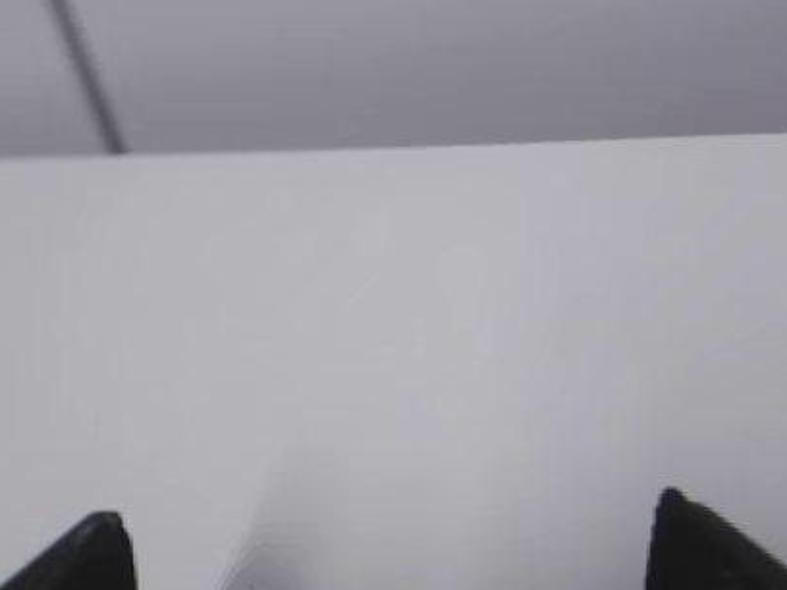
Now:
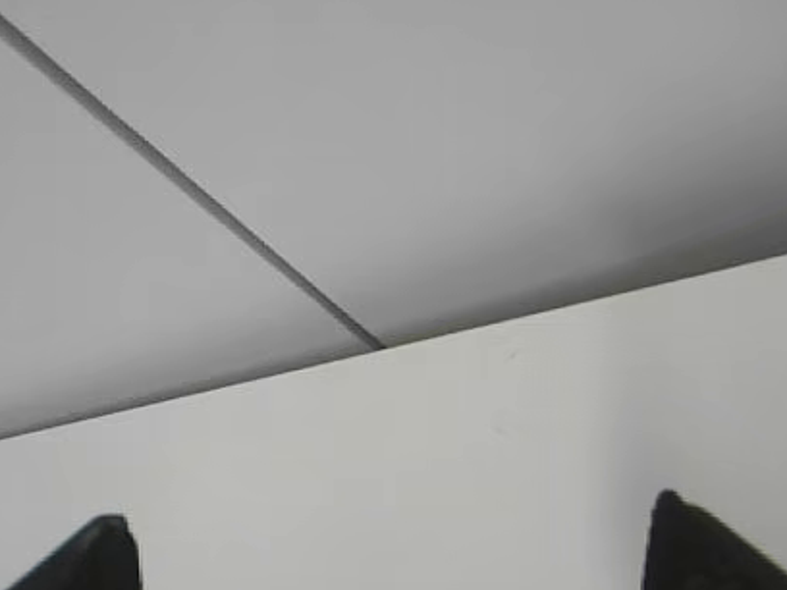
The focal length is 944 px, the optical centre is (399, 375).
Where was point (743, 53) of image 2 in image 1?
out of view
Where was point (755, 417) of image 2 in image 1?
[476, 292]
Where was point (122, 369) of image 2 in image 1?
out of view
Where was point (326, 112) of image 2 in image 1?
out of view
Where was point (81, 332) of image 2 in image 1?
out of view
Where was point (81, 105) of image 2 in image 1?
out of view
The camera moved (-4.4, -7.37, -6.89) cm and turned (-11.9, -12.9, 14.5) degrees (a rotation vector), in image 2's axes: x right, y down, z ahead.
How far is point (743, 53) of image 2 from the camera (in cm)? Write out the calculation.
Match in image 1: out of view, so can't triangulate
Estimated depth ~ 23.6 cm
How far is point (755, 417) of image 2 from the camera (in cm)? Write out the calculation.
Match in image 1: (476, 292)
Lens distortion: small
Corrected for the turn = (476, 292) rotated by (11.9, 12.9, -14.5) degrees = (652, 34)
Shift in y = 34 - 417 = -383 px
Pixels from centre = 34 - 375 = -341 px
Depth = (focal length * move down - pixels from centre * move ahead) / shift = (944 * (-7.37) - (-341) * (-6.89)) / (-383) = (-6957.28 - 2349.49) / (-383) = -9306.77 / (-383) = 24.3 cm
